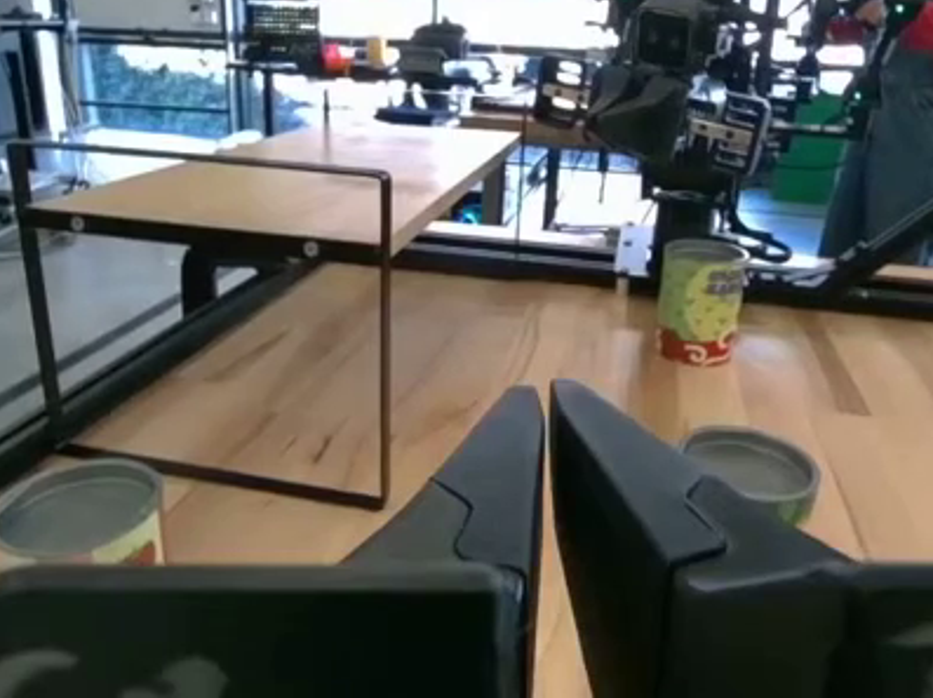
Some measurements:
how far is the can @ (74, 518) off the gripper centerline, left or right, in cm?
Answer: 17.3 cm to the left
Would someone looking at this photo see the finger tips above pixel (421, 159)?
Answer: no
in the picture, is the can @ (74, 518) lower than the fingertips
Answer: yes
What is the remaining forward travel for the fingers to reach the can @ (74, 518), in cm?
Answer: roughly 16.2 cm
